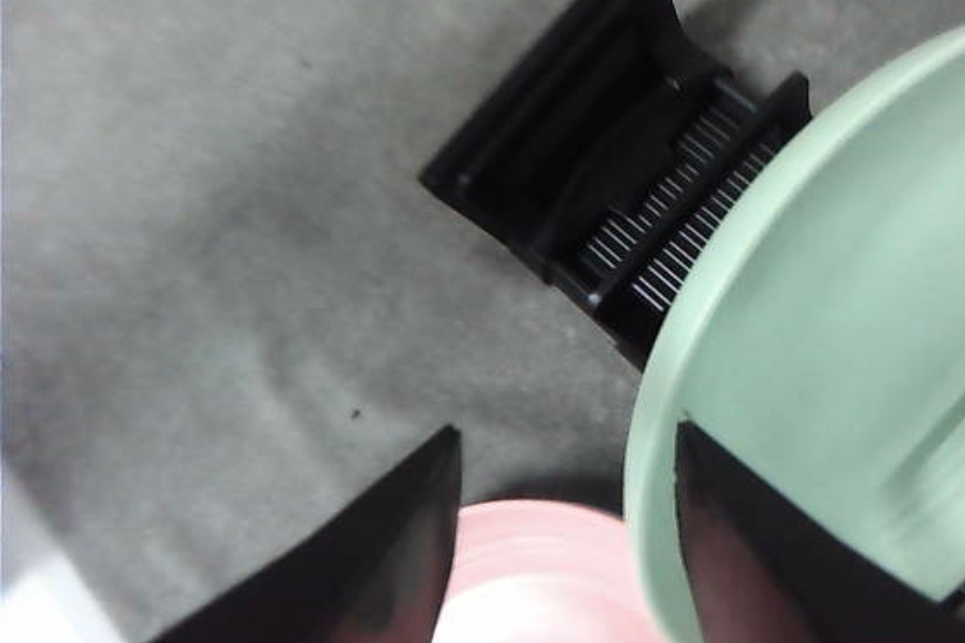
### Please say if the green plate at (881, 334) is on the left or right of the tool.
right

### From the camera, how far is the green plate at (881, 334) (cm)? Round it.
22cm

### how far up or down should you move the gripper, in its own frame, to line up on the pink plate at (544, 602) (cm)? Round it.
down: 16cm

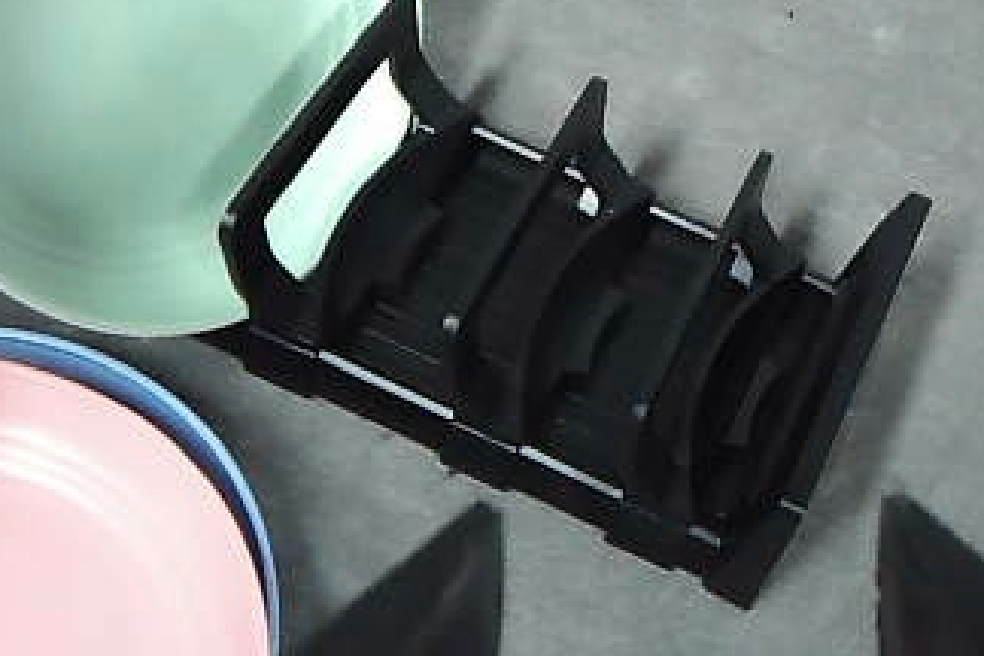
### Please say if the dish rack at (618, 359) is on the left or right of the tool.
left

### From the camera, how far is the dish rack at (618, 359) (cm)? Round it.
46cm

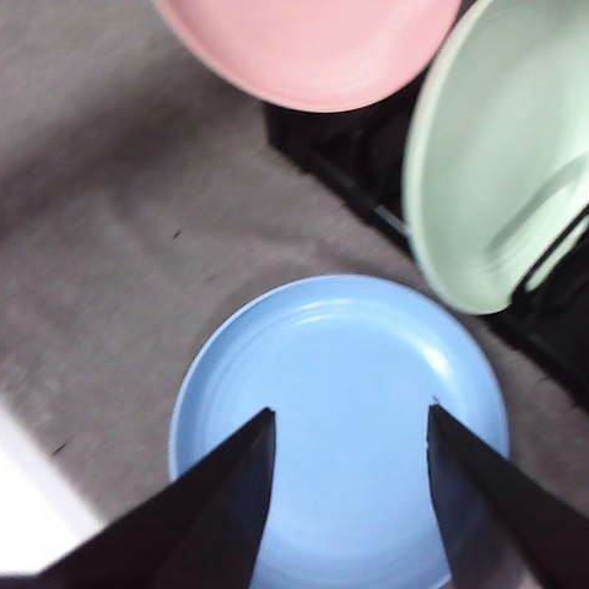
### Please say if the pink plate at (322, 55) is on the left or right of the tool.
left

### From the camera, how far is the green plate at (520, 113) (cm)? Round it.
35cm

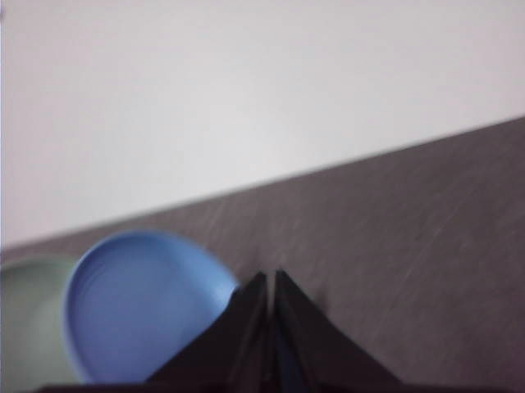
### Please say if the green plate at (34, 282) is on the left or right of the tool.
left

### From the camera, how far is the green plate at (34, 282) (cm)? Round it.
41cm

